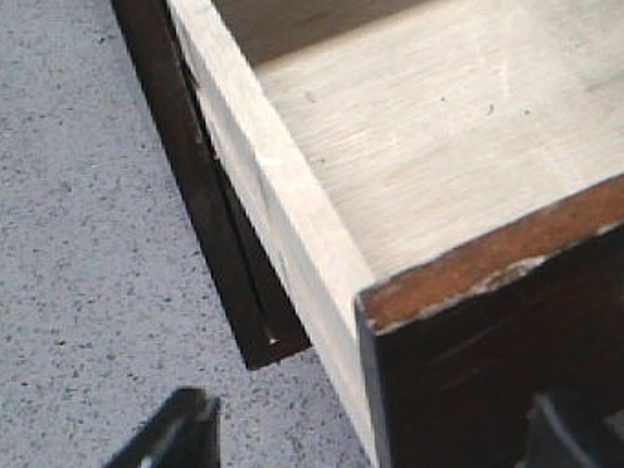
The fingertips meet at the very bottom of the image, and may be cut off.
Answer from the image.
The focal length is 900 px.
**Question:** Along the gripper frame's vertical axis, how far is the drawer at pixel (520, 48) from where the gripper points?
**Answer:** Up by 15 mm

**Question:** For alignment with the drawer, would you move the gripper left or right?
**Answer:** Right

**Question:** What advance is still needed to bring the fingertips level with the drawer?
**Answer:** 187 mm

